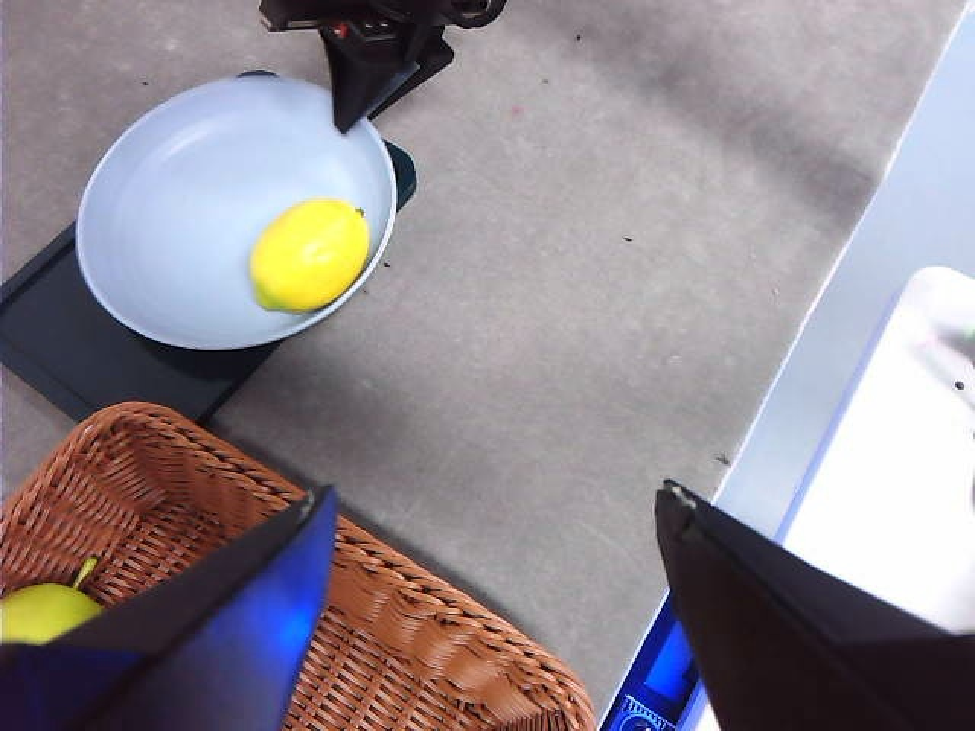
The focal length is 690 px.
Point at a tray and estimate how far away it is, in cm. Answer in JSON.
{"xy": [63, 344], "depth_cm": 43.3}
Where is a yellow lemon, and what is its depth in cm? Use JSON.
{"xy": [310, 253], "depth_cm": 40.6}
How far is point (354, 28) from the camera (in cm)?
41.0
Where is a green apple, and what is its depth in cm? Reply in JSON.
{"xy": [37, 609], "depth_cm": 30.8}
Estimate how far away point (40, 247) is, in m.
0.47
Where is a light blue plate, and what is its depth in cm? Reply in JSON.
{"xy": [166, 183], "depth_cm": 47.9}
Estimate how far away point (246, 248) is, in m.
0.46
